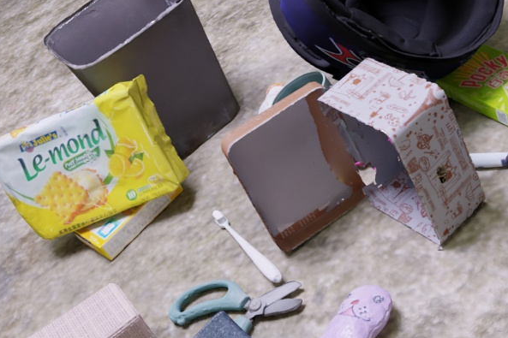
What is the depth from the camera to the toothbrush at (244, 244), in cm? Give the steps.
Opposite edges: (211, 213), (281, 283)
Actual size parallel to the image plane ≈ 11.8 cm
Apparent size = sqrt((281 - 211)^2 + (283 - 213)^2) = 99 px
Focal length ≈ 790 px
Depth = focal length * actual size / apparent size = 790 * 11.8 / 99 = 94.2 cm
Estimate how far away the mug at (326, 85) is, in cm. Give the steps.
Opposite edges: (275, 95), (368, 164)
Actual size parallel to the image plane ≈ 14.8 cm
Apparent size = sqrt((368 - 275)^2 + (164 - 95)^2) = 116 px
Depth = focal length * actual size / apparent size = 790 * 14.8 / 116 = 100.8 cm
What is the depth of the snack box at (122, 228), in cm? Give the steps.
Opposite edges: (75, 235), (182, 190)
Actual size parallel to the image plane ≈ 16.0 cm
Apparent size = sqrt((182 - 75)^2 + (235 - 190)^2) = 116 px
Depth = focal length * actual size / apparent size = 790 * 16.0 / 116 = 109.0 cm
